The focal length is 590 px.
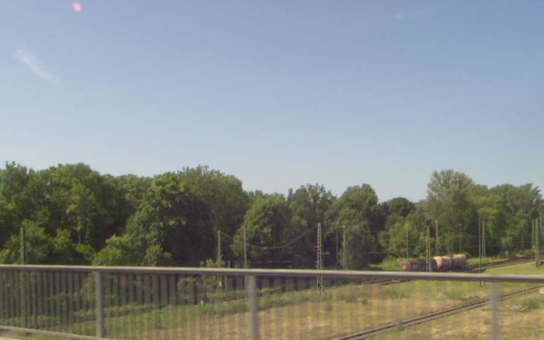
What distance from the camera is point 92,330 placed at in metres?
7.14

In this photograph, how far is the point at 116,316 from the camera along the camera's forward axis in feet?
22.6

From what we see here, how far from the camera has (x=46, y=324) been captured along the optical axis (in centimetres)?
762

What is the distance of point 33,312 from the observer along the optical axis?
25.5ft

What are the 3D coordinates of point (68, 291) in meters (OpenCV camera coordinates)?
(-2.63, 1.52, 7.63)

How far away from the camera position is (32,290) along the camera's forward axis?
784 cm

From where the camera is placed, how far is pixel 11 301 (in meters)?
8.18

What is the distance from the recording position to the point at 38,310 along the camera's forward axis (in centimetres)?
795

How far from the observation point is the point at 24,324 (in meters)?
8.08

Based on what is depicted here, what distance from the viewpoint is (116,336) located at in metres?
6.80
